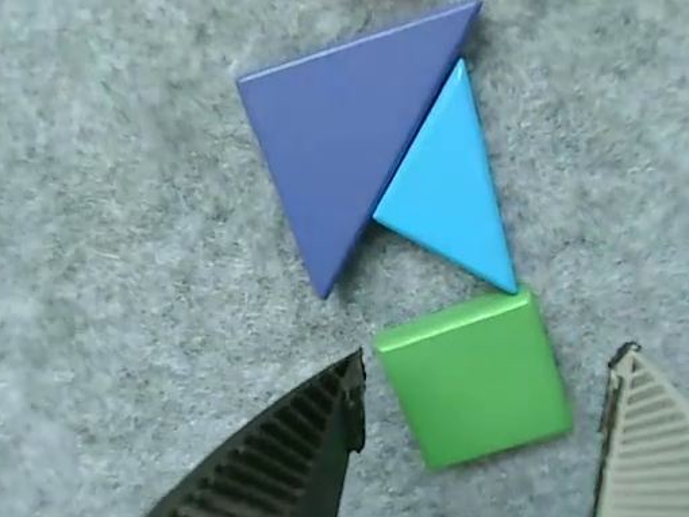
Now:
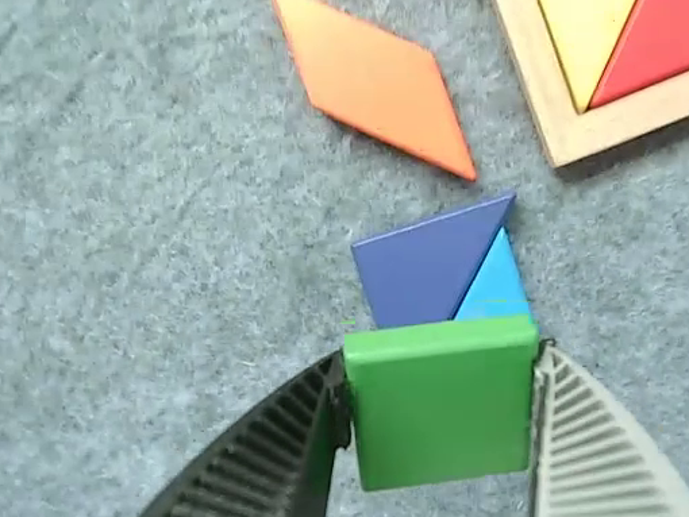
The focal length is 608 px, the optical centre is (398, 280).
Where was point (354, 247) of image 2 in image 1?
[241, 84]
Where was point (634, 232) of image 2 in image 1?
[643, 54]
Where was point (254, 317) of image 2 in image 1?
[111, 193]
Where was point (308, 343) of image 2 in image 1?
[193, 226]
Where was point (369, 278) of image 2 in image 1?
[265, 131]
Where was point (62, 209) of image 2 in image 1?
out of view
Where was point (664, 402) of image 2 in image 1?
[664, 284]
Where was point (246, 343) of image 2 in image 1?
[104, 228]
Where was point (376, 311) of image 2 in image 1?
[280, 179]
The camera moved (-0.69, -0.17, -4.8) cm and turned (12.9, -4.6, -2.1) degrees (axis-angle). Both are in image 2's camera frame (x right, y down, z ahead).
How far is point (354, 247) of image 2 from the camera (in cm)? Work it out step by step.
Same point in image 1: (241, 84)
Lens distortion: small
Corrected for the turn = (241, 84) rotated by (-12.9, 4.6, 2.1) degrees = (302, 225)
Disparity in x = 302 − 354 = -52 px
Pixels from centre = 302 − 398 = -96 px
Depth = (focal length × move right − pixels from centre × move ahead) / disparity = (608 × (-0.69) − (-96) × (-4.8)) / (-52) = (-419.52 − 460.8) / (-52) = -880.32 / (-52) = 16.9 cm
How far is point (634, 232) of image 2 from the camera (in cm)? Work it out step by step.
Same point in image 1: (643, 54)
Lens distortion: small
Corrected for the turn = (643, 54) rotated by (-12.9, 4.6, 2.1) degrees = (692, 205)
Disparity in x = 692 − 634 = 58 px
Pixels from centre = 692 − 398 = 294 px
Depth = (focal length × move right − pixels from centre × move ahead) / disparity = (608 × (-0.69) − 294 × (-4.8)) / 58 = (-419.52 − (-1411.2)) / 58 = 991.68 / 58 = 17.1 cm
